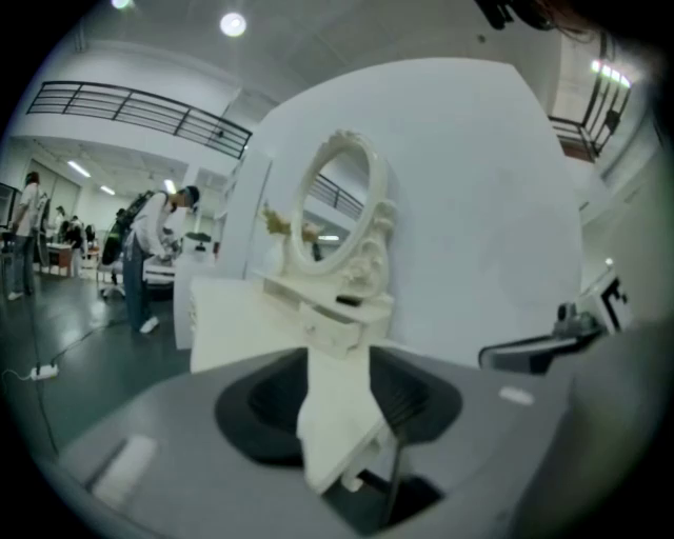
viewer distance to the spot at [222, 145] = 2.5 metres
depth reading for the spot at [236, 302] = 0.5 metres
more remote of the spot at [213, 326] and the spot at [254, 256] = The spot at [254, 256]
depth reading for the spot at [236, 166] = 1.4 metres
the spot at [424, 231] camera depth = 0.4 metres
the spot at [252, 144] depth estimate = 2.4 metres
